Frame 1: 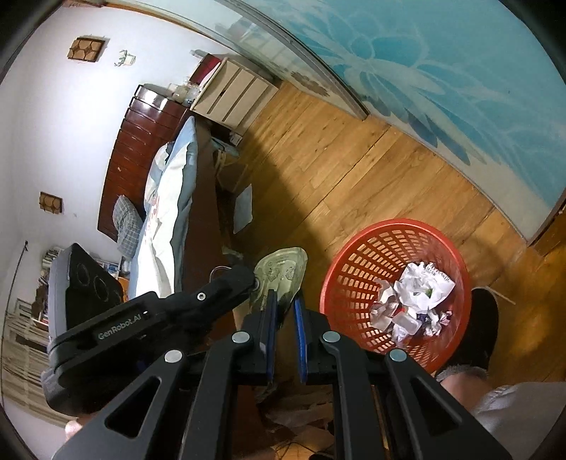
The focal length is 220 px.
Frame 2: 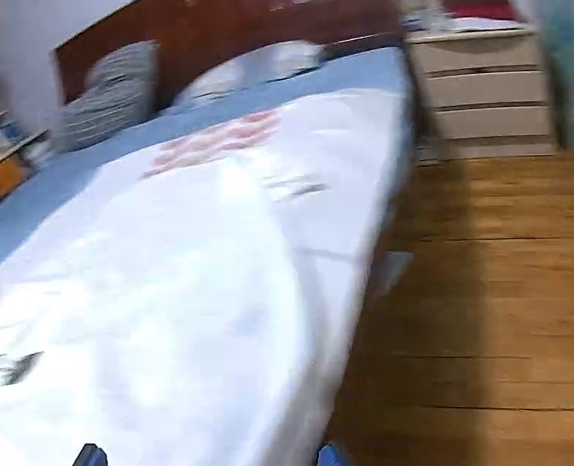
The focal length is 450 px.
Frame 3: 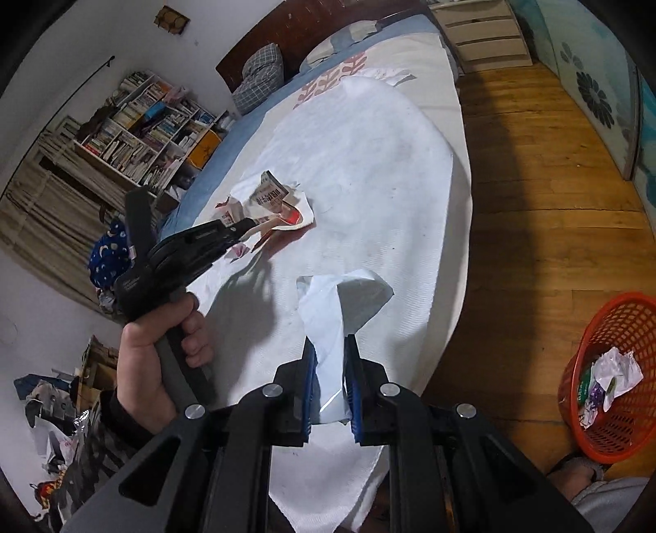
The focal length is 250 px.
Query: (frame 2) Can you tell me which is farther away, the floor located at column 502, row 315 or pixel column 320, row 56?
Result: pixel column 320, row 56
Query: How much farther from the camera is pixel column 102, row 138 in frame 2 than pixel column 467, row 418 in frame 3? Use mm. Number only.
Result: 1922
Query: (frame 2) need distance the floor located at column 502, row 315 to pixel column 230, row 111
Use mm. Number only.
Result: 1012
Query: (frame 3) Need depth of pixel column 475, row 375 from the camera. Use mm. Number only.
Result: 531
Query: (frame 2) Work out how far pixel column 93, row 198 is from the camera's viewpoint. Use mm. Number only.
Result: 1076
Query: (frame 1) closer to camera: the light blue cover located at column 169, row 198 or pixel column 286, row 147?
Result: light blue cover located at column 169, row 198
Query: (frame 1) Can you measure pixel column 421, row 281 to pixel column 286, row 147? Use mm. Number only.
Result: 983
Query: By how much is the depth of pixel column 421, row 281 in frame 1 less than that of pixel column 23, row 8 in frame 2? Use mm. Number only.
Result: 1878
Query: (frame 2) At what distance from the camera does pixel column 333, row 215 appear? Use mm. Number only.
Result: 533
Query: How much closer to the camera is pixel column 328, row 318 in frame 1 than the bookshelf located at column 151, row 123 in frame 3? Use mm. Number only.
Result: 1427
